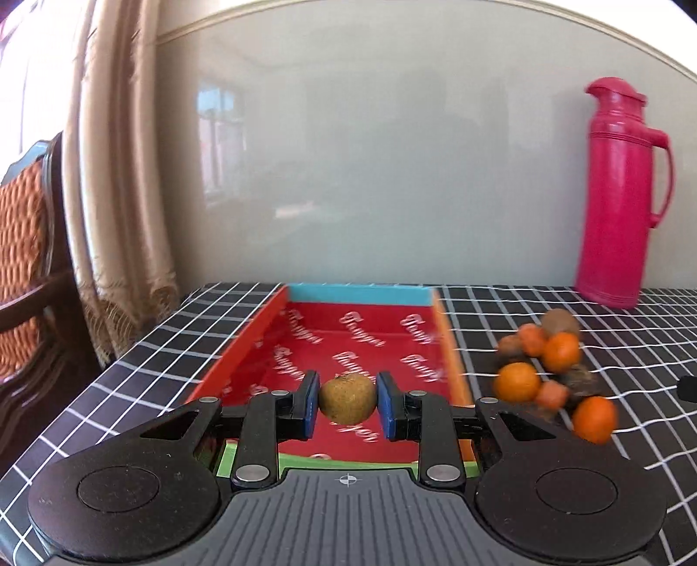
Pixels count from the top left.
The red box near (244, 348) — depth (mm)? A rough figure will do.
~261 millimeters
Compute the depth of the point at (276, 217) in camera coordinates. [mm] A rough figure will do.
~558 millimeters
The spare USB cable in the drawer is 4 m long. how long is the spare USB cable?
4 m
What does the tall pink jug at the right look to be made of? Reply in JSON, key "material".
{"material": "plastic"}
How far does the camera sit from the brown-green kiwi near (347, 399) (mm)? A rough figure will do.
~120 millimeters
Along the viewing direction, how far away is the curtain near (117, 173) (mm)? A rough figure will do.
~452 millimeters
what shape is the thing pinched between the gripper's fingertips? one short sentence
It is roundish, like a slightly squashed ball.
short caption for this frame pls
Gripper holding a round brown fruit
